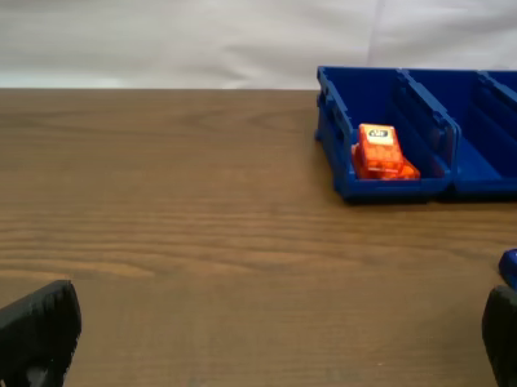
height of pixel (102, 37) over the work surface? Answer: 3.0 in.
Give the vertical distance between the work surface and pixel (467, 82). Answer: 2.8 in.
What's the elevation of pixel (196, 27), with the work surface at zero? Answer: 3.7 in.
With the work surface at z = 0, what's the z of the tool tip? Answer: 6.6 in.
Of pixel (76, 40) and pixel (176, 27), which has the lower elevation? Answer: Pixel (76, 40).
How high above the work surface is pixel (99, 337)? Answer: 0.0 in.
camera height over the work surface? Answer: 9.8 in.
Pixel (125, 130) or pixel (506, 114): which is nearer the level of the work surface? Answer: Pixel (125, 130).
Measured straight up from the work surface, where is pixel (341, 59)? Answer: 2.2 in.
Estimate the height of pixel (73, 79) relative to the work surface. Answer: 0.6 in.
